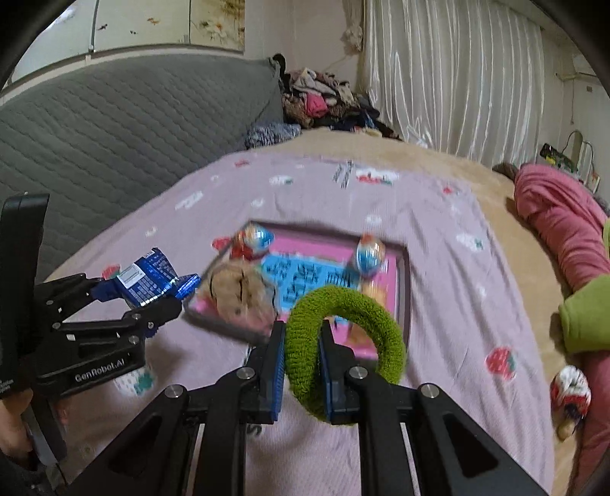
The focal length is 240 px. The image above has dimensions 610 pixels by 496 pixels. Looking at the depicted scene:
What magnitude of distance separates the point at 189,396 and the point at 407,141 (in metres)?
2.390

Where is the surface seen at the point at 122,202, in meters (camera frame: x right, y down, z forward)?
(-0.581, -0.160, 0.575)

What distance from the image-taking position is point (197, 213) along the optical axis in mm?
530

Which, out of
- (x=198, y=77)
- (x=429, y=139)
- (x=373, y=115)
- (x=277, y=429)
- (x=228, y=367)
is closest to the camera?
(x=277, y=429)

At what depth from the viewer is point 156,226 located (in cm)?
48.9

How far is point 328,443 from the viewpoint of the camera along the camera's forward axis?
169 millimetres

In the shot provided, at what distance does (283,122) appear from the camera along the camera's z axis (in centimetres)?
153.9

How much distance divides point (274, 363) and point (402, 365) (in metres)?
0.075

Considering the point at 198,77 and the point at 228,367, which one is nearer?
the point at 228,367

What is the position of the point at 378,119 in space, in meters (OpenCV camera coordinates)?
(0.734, -1.298, 2.020)

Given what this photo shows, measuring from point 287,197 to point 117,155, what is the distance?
580mm

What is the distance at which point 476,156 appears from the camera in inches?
75.58

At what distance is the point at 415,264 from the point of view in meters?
0.379

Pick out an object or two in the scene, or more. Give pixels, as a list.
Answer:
- fuzzy green hair tie (382, 325)

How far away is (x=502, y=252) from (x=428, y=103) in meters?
2.138

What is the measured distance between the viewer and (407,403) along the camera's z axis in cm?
5.7

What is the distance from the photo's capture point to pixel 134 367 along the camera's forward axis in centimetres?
9.6

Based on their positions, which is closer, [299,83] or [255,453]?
[255,453]
